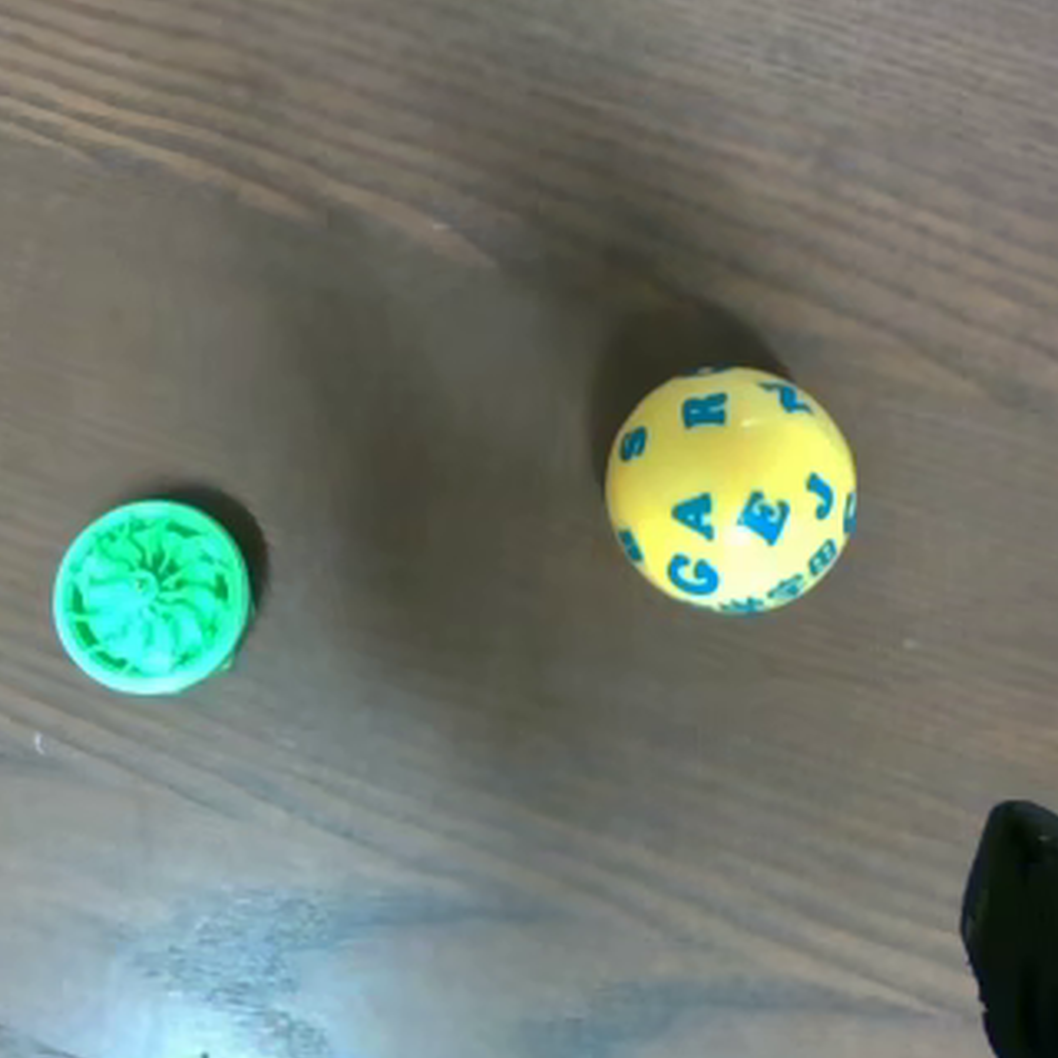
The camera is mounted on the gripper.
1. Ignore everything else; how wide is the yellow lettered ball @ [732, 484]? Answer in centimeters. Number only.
6.2
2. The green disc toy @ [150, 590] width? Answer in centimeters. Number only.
5.2
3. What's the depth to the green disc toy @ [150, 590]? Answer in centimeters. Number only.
28.6
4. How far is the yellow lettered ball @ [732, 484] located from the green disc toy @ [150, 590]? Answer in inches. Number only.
6.0
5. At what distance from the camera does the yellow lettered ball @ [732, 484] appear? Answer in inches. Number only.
10.3
